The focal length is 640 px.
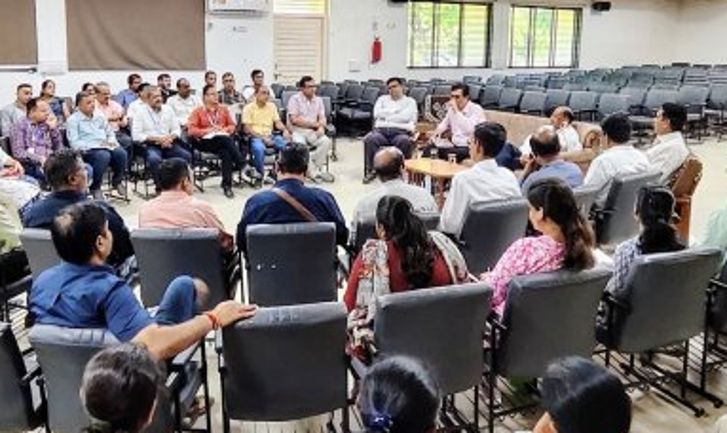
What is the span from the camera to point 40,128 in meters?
6.11

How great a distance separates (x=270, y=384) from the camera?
88.1 inches

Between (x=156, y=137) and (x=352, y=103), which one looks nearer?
(x=156, y=137)

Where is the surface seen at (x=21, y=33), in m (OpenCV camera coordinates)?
(-4.87, -2.60, 8.35)

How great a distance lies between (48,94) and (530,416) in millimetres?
6195

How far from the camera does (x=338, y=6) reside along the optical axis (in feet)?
38.7

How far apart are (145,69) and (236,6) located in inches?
74.8

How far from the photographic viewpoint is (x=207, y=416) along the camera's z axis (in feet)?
8.48

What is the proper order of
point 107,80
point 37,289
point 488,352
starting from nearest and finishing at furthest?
point 37,289 < point 488,352 < point 107,80

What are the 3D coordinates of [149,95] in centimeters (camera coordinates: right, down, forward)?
(-251, -141, 712)

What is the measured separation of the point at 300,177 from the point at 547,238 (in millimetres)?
1473

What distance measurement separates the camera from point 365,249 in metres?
2.68

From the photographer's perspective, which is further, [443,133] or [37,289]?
[443,133]

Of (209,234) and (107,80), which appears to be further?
(107,80)

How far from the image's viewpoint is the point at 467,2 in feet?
46.6

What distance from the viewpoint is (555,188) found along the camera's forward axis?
2603 millimetres

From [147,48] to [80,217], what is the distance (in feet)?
27.3

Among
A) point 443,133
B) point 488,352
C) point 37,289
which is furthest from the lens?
point 443,133

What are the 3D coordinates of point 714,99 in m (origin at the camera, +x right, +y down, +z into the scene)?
(5.82, -2.02, 11.43)

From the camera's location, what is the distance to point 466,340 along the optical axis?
248 centimetres

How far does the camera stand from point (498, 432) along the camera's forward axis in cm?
295

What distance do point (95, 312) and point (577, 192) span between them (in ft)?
9.58

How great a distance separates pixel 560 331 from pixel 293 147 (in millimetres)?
1724
